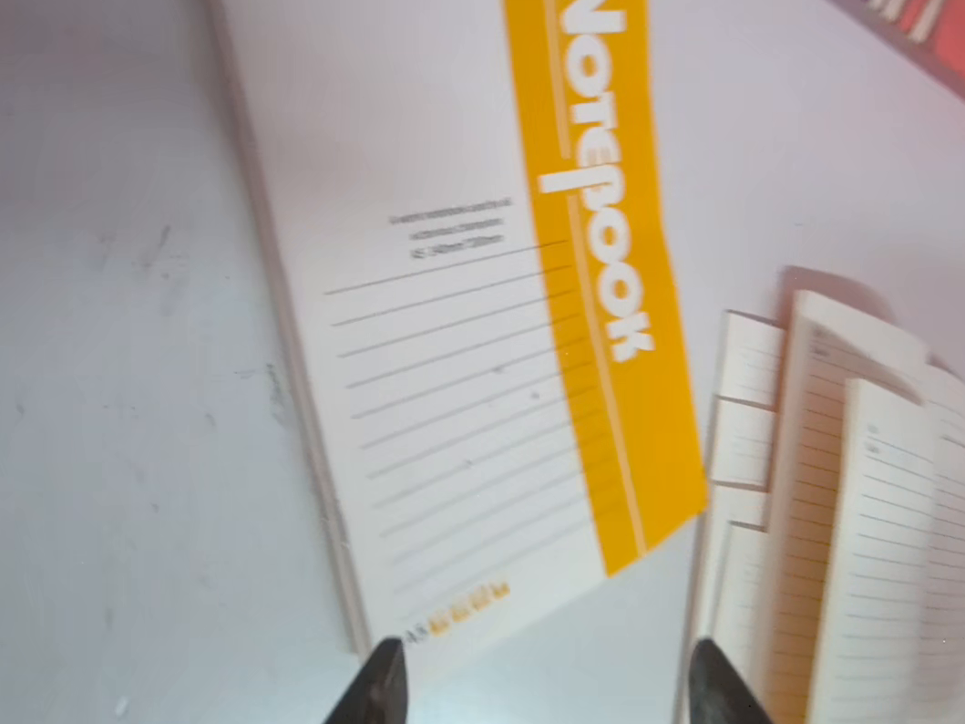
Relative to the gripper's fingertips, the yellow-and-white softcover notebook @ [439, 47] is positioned 3.3 cm to the left, 7.5 cm up and 14.9 cm forward.
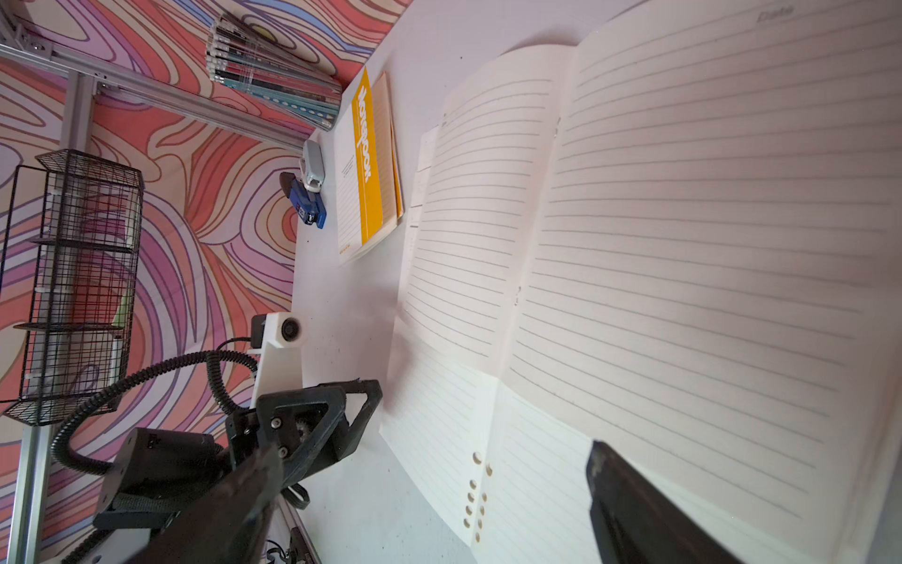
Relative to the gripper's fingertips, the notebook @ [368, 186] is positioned 8.9 cm to the left, 1.1 cm up and 33.6 cm forward.
